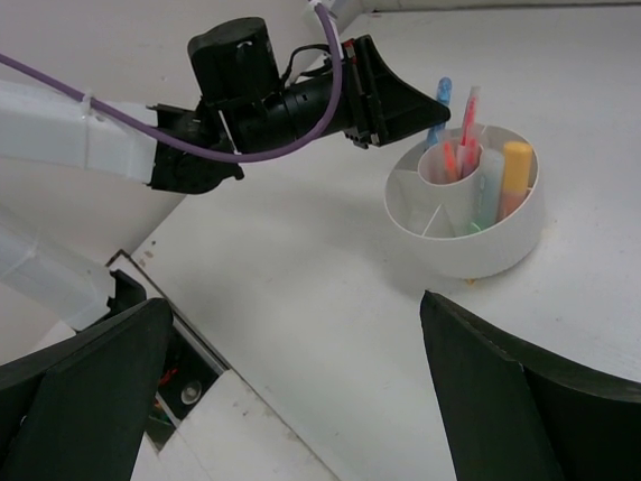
Input: Checking: how far is the spot at [273, 204] from my camera right now?
A) 40.7 centimeters
B) 69.5 centimeters
Output: B) 69.5 centimeters
Input: Given the spot at [575, 454] and the spot at [285, 416], return the one closer to the camera.
A) the spot at [575, 454]
B) the spot at [285, 416]
Output: A) the spot at [575, 454]
Input: When you look at this photo, can you tell me which of the two, the spot at [18, 104] or the spot at [508, 242], is positioned farther away from the camera that took it?
A) the spot at [18, 104]
B) the spot at [508, 242]
Output: B) the spot at [508, 242]
